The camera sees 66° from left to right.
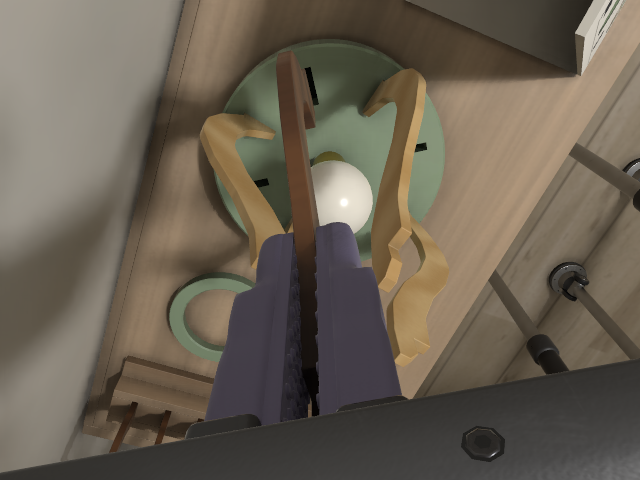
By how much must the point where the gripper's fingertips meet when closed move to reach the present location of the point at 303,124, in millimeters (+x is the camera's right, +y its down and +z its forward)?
(-4, -49, 37)

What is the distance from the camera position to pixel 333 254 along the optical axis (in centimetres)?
12.9

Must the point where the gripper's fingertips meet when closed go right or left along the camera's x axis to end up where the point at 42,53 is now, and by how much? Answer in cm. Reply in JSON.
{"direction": "left", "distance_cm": 10.3}

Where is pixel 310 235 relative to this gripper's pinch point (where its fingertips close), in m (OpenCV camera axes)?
(0.000, -0.006, -0.011)

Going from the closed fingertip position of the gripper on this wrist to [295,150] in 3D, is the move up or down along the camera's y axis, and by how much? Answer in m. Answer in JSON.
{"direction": "up", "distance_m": 0.034}

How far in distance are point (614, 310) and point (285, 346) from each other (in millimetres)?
1570

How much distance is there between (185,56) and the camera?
0.397 m

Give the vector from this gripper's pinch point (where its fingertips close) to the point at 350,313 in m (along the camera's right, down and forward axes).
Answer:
(0.009, 0.010, -0.048)

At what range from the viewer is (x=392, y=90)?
332 millimetres

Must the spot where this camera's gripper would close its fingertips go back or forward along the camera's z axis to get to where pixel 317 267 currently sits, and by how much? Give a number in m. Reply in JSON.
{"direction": "back", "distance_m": 0.027}

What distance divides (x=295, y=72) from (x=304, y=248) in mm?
99

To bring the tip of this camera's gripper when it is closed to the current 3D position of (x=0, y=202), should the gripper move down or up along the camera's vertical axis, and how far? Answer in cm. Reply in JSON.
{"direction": "up", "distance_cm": 2.0}

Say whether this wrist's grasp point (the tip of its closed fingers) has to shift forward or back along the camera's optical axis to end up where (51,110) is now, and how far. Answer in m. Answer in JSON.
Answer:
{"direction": "forward", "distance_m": 0.060}

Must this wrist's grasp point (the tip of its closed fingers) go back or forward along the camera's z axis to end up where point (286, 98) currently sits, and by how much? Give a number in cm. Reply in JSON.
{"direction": "forward", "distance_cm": 2.3}

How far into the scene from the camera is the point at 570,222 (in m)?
1.277

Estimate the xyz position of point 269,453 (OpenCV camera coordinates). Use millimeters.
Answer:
(-6, 27, 62)

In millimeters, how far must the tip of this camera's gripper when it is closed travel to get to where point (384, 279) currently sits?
56

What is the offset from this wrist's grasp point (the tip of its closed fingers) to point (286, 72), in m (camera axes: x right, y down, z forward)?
(-0.010, -0.068, 0.033)

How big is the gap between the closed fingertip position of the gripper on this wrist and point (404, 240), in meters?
0.071

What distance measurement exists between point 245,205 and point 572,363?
60.45 inches
